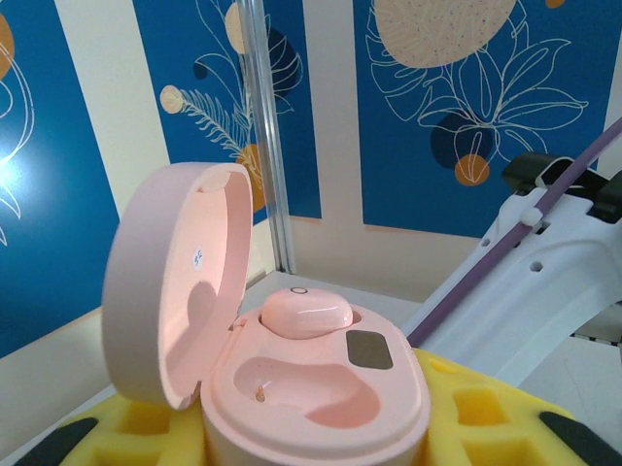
depth of the spot at pixel [456, 329]

7.5 inches.

Checking: how far is the spot at pixel [456, 329] from the spot at pixel [316, 54]?

29.1 inches.

Could you estimate how far the pink charging case at [321, 413] is from the camera?

2.6 inches.

